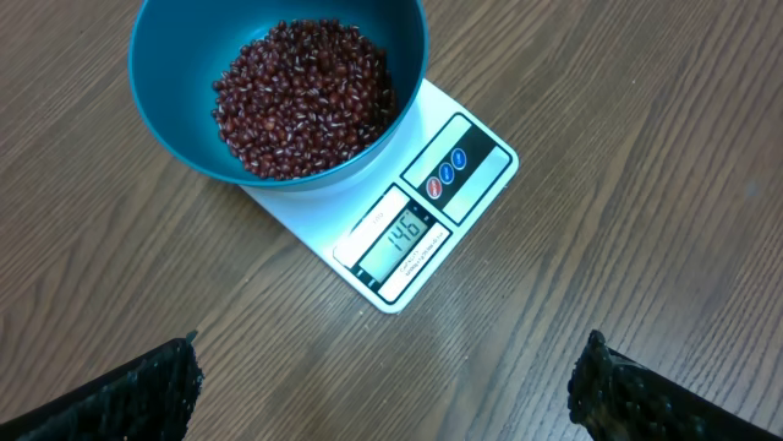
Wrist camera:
Would the gripper have to move left or right to meet the scale near (x=416, y=227)? Format: JSON
Answer:
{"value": "right"}
would 400 mm of forward travel leave the gripper short of the bowl near (x=171, y=74)
Format: JSON
Answer:
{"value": false}
How much should the claw move across and up or down to aim at the bowl near (x=171, y=74), in millimetres? Format: JSON Use signs: + is right and up.
Answer:
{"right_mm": -138, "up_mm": 47}
How far is it, along the gripper's heading, from the fingertips to the scale near (x=416, y=227), in millimetres? Format: JSON
Answer:
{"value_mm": 181}
